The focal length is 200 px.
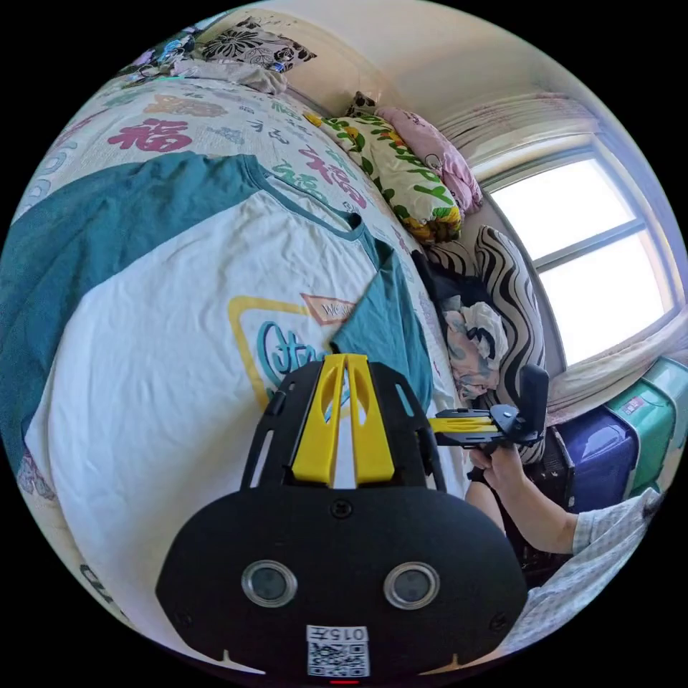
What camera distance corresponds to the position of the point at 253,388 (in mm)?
123

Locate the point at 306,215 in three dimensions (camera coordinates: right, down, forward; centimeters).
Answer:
(-5.1, -16.8, 21.4)

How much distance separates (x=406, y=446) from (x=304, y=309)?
14.4 cm

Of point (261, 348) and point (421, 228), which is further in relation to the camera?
point (421, 228)

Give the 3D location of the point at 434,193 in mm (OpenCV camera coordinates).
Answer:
(356, -648, 628)

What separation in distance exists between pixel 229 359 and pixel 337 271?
0.164m

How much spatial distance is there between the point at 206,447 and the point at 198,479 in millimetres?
20

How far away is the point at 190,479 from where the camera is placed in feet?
0.249

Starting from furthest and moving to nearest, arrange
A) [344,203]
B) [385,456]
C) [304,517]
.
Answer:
[344,203] → [385,456] → [304,517]

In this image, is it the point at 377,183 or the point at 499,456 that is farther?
the point at 377,183

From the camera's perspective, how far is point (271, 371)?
13.5 centimetres

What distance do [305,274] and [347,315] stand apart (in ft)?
0.206

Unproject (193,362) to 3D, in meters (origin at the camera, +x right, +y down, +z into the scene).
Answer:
(-0.092, 0.007, 0.099)

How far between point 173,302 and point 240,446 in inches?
3.93

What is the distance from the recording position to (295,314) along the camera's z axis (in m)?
0.166

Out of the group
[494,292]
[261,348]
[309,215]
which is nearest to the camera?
[261,348]

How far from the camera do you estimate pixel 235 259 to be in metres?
0.136

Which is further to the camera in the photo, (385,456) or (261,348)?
(261,348)

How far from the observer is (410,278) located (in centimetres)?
46.2

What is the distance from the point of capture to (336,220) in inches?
10.61

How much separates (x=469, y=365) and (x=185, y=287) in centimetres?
60.8

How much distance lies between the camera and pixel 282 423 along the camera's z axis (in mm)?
77

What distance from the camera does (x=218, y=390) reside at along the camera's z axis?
0.349 ft
